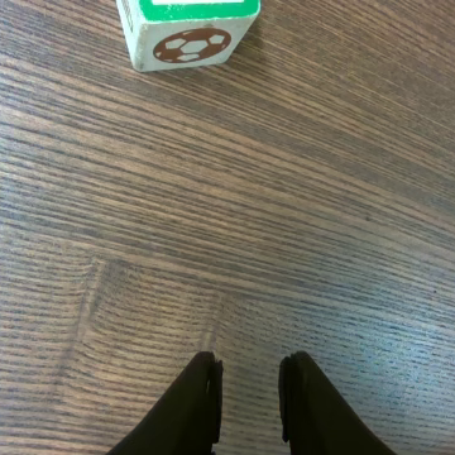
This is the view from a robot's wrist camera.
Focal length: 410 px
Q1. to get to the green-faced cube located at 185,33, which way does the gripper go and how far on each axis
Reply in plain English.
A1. 17 millimeters to the left, 71 millimeters up and 44 millimeters forward in the gripper frame.

